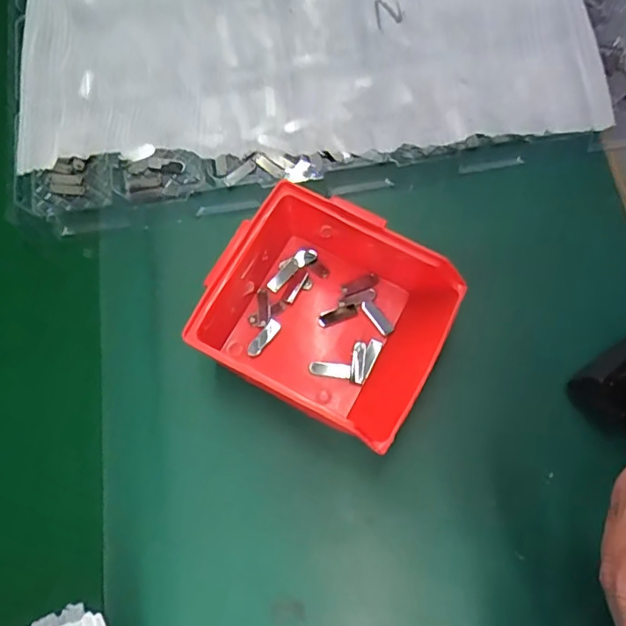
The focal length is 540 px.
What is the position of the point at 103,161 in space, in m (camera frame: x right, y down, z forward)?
(-0.164, -0.119, 0.421)

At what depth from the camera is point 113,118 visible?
1.373ft

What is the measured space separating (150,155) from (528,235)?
1.001 ft

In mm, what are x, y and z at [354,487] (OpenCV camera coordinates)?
(27, 112, 346)

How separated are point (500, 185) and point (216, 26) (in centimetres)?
27.5

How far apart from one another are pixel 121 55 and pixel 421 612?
0.458 m

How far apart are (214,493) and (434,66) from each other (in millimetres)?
388

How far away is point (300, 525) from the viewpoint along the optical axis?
0.341m

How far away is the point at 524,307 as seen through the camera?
40.6cm

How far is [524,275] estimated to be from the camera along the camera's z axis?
41.8 centimetres

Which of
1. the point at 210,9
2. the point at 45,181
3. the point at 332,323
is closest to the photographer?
the point at 332,323

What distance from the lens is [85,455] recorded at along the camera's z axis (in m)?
0.388

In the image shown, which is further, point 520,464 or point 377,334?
point 377,334

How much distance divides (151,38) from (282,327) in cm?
26.6

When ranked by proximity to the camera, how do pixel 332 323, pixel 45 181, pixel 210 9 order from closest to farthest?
1. pixel 332 323
2. pixel 45 181
3. pixel 210 9

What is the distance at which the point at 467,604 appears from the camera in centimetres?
32.5

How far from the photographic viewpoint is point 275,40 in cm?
46.4

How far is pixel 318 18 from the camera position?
484mm

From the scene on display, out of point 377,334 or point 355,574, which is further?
point 377,334

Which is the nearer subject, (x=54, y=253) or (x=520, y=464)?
(x=520, y=464)

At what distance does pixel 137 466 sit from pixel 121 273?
0.470 ft

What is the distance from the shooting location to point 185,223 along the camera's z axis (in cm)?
41.8

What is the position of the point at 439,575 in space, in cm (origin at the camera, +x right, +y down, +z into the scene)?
(7.8, 16.1, 33.1)
